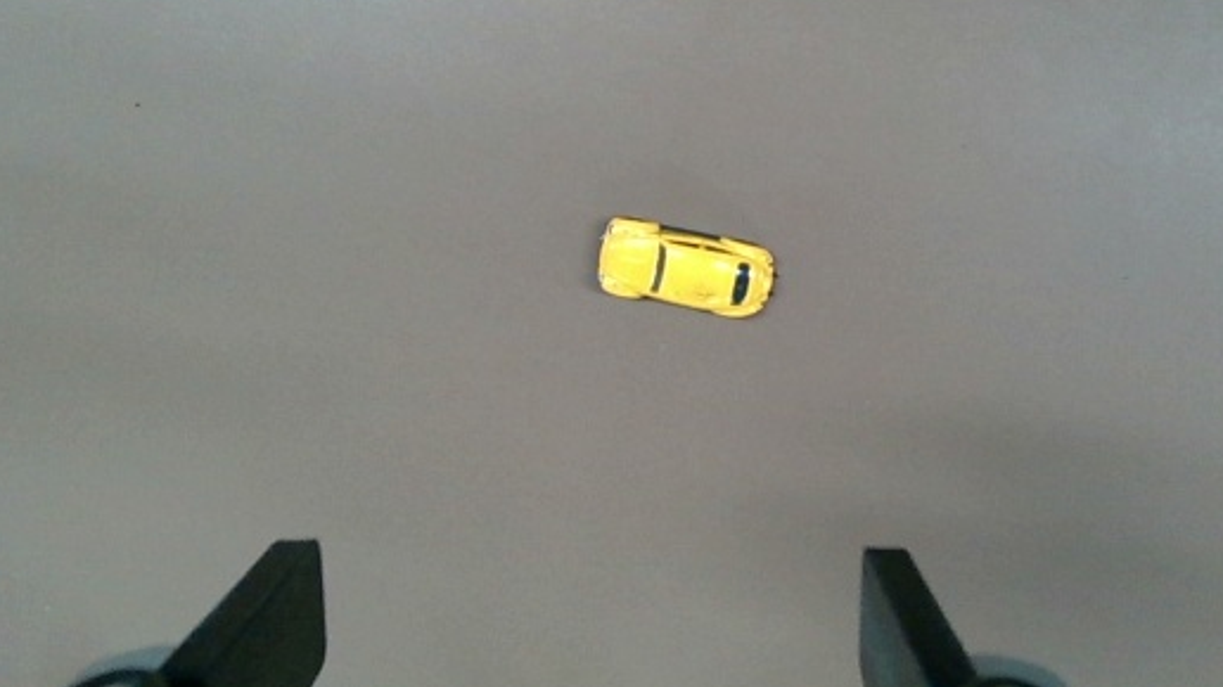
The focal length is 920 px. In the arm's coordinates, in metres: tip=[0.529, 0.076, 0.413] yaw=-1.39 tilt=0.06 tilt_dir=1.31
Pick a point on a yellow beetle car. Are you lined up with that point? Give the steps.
Yellow beetle car: pixel (667, 264)
Going straight down, the gripper lands at: (672, 278)
Offset right in the image ≈ -0.002 m
Offset up in the image ≈ 0.009 m
Image right, in the arm's axes = (cos(yaw), sin(yaw)) = (cos(-1.39), sin(-1.39)) = (0.180, -0.984)
Image up, in the arm's axes = (-sin(yaw), cos(yaw)) = (0.984, 0.180)
Move = offset right × image right + offset up × image up = -0.002 × (0.180, -0.984) + 0.009 × (0.984, 0.180) = (0.008, 0.004) m
Target = tip + move = (0.529, 0.076) + (0.008, 0.004) = (0.537, 0.080) m
Distance to move = √(0.008² + 0.004²) = 0.009 m
Lined up (within 0.02 m)? 0.009 < 0.02, so yes
